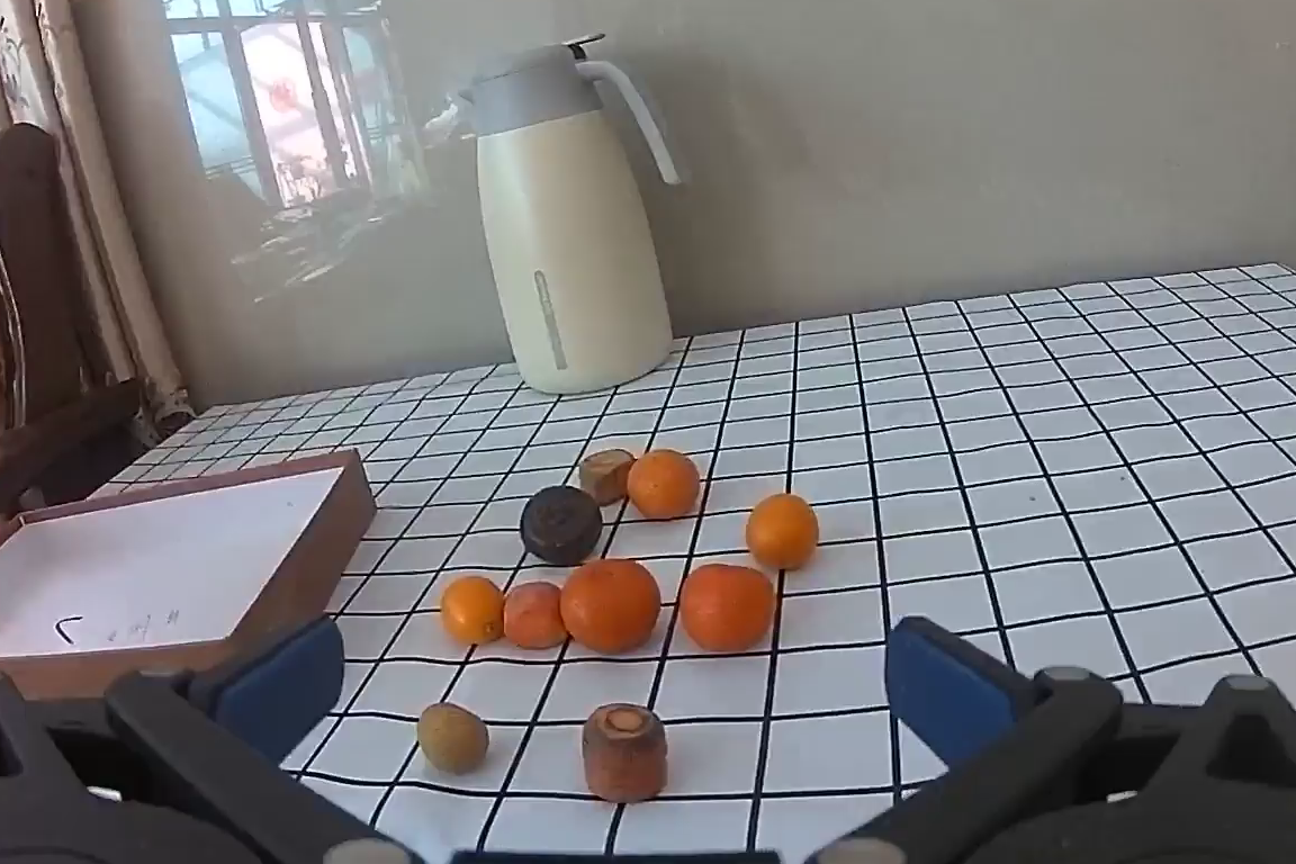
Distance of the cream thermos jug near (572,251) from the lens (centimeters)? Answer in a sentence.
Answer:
Measured from the camera, the cream thermos jug near (572,251) is 62 centimeters away.
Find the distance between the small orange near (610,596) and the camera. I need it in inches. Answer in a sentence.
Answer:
The small orange near (610,596) appears at a camera distance of 15 inches.
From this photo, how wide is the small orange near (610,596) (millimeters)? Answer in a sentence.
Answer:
To fit around the small orange near (610,596), the fingers should spread 46 millimeters.
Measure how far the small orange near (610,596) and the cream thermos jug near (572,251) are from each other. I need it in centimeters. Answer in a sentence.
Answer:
distance from the small orange near (610,596) to the cream thermos jug near (572,251) is roughly 32 centimeters
